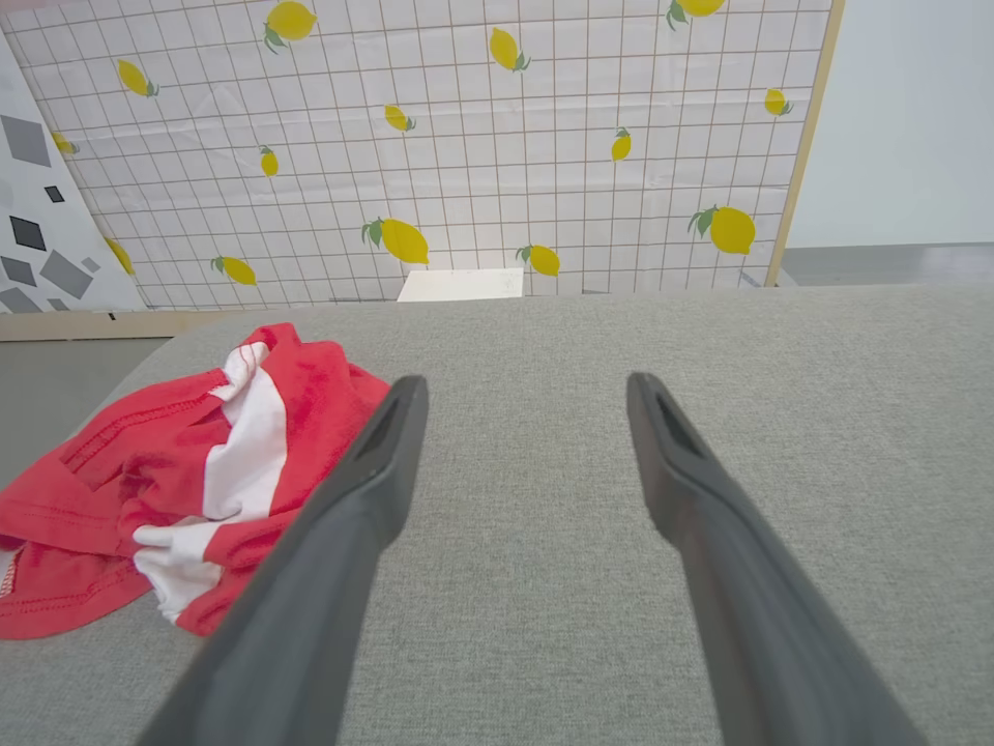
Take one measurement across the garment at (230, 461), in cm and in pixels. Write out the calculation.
True size ≈ 20.8 cm
Endpoints: (9, 637), (352, 365)
Apparent size = sqrt((352 - 9)^2 + (637 - 365)^2) = 438 px
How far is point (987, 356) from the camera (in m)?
0.328
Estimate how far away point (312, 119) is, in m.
0.817
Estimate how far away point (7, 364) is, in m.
1.097
